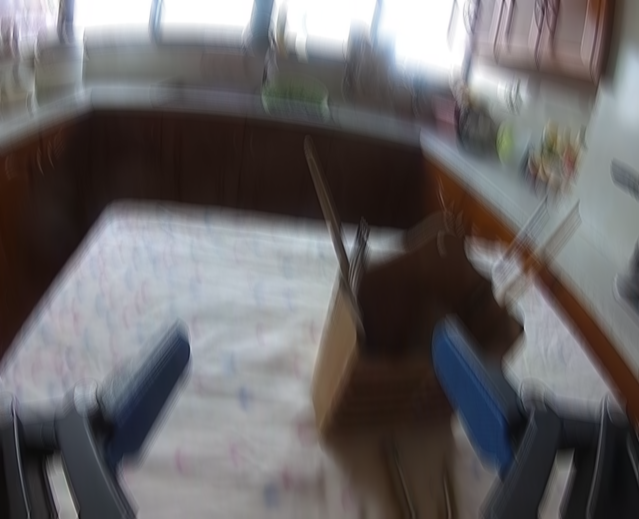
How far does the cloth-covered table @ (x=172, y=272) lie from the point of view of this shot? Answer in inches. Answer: Roughly 15.7 in.
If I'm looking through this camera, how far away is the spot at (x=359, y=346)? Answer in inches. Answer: About 7.6 in from the camera.
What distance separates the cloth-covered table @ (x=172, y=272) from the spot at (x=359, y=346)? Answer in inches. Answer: Around 11.6 in.
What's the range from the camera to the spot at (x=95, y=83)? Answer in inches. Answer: 56.6 in from the camera.
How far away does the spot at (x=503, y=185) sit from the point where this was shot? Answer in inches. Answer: Estimated at 36.6 in.
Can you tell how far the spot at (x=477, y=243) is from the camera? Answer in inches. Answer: Around 34.5 in.
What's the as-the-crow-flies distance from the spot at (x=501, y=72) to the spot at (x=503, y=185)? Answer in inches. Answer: My estimate is 40.0 in.
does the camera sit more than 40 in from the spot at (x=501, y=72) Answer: yes
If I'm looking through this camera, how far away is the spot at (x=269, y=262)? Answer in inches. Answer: It's roughly 17.9 in from the lens.
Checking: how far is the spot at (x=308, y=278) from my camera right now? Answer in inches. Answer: 17.6 in.
